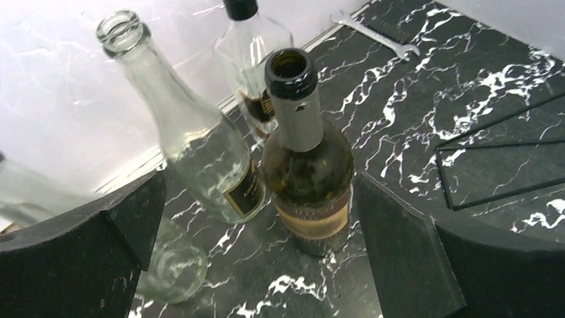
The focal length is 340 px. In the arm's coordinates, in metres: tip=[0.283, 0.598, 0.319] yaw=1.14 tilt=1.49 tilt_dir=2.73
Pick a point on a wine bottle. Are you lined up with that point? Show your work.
Wine bottle: at (204, 148)
Going straight down, the gripper lands at: (311, 296)
Gap right in the picture: about -0.073 m
Gap up in the picture: about 0.097 m
Picture right, in the arm's axes = (cos(yaw), sin(yaw)) = (cos(1.14), sin(1.14)) = (0.418, 0.909)
Picture up, in the arm's axes = (-sin(yaw), cos(yaw)) = (-0.909, 0.418)
Move = gap right * picture right + gap up * picture up = -0.073 * (0.418, 0.909) + 0.097 * (-0.909, 0.418) = (-0.119, -0.026) m
Goal = tip + move = (0.283, 0.598) + (-0.119, -0.026) = (0.164, 0.572) m
Distance to move = sqrt((-0.119)^2 + (-0.026)^2) = 0.122 m
Lined up (within 0.02 m)? 0.122 >= 0.02, so no
